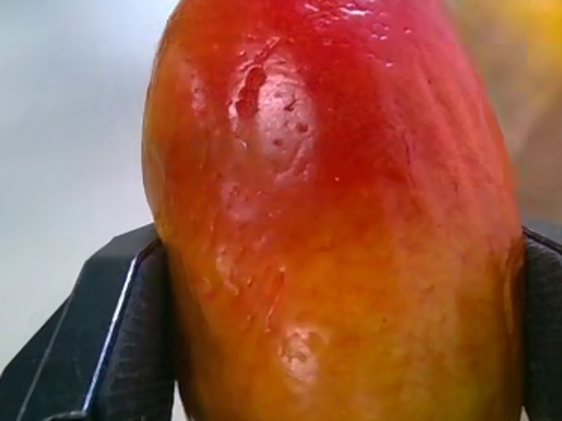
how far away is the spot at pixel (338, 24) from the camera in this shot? 0.078 meters.
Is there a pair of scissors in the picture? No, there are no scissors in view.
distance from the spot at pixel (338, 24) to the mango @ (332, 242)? 0.030 meters.
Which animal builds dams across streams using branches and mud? The beaver
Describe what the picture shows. A shiny red, orange and yellow object that looks like a mango fills most of the view between dark gripper fingers, against a blurry pale background.
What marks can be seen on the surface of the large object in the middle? Small dents and pits
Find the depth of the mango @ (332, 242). 0.068 meters.
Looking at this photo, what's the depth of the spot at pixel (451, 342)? 0.069 meters.
